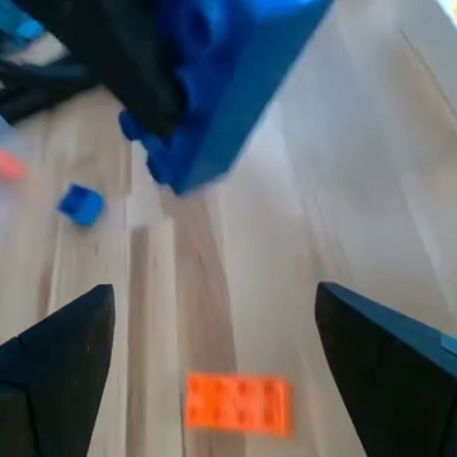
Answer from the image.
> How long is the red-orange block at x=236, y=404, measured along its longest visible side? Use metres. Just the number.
0.065
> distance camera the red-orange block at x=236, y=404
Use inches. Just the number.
9.9
